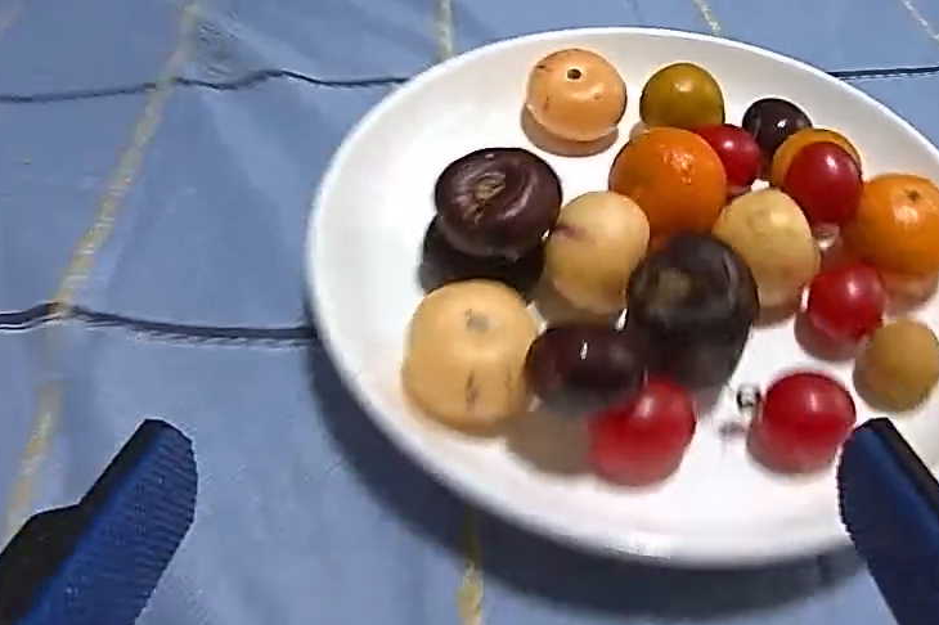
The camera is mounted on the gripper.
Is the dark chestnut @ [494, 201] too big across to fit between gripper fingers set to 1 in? yes
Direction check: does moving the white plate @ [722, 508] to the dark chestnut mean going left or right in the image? left
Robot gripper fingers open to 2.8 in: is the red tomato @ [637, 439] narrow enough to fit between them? yes
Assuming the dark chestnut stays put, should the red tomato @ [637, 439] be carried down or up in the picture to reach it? up
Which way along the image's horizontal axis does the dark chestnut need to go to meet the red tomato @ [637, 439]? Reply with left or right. right
